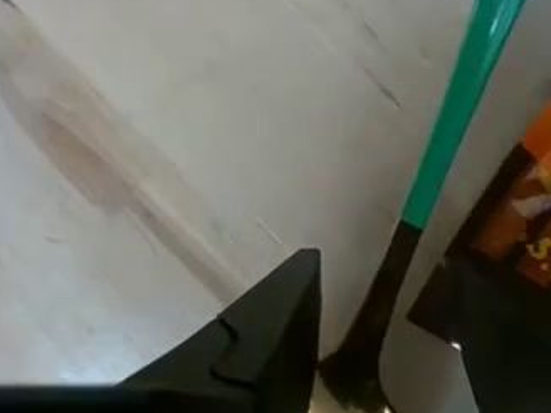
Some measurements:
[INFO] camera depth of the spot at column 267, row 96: 4 inches
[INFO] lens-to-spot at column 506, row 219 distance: 4 inches
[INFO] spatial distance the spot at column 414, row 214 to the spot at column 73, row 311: 4 inches
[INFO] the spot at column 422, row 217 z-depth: 4 inches
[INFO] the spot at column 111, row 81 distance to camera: 5 inches
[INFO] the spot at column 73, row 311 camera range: 6 inches
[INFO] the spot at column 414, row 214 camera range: 4 inches
